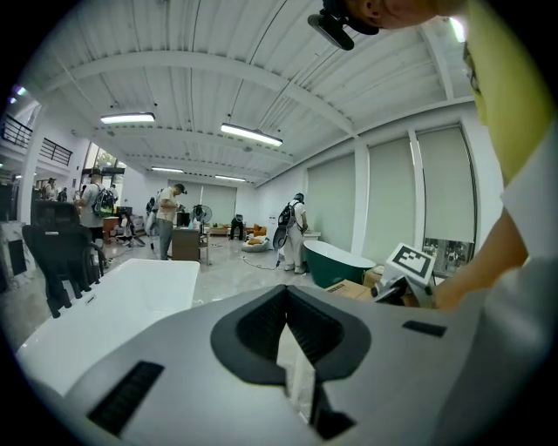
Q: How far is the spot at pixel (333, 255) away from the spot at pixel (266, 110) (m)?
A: approximately 2.896 meters
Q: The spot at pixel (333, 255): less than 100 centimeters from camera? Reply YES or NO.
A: NO
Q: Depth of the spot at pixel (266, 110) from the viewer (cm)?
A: approximately 187.5 centimeters
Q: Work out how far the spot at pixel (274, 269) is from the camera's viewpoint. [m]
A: approximately 2.621 meters
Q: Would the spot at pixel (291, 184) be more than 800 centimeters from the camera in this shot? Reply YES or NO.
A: NO
